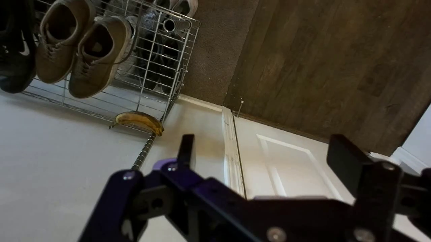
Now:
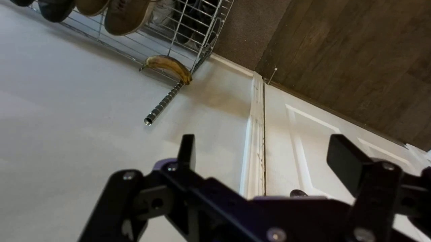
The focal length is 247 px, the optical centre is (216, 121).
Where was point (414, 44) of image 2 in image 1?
[358, 64]
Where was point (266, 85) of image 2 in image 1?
[235, 118]
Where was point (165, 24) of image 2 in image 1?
[131, 72]
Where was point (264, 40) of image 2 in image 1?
[226, 76]
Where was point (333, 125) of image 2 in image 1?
[303, 148]
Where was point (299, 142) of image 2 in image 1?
[275, 173]
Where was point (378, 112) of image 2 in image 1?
[341, 127]
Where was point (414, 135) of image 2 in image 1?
[375, 143]
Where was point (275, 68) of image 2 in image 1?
[241, 101]
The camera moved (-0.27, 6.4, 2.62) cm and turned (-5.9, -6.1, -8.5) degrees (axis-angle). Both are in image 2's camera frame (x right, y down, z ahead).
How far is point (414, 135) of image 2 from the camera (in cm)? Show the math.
Match in image 1: (375, 143)
Lens distortion: small
With the camera's turn undone = (375, 143) rotated by (5.9, 6.1, 8.5) degrees = (410, 145)
Shift in y = 145 − 135 = 10 px
Pixels from centre = 145 − 121 = 24 px
Depth = (focal length × move down − pixels from centre × move ahead) / shift = (247 × 6.4 − 24 × 2.62) / 10 = (1580.8 − 62.88) / 10 = 1517.92 / 10 = 151.8 cm
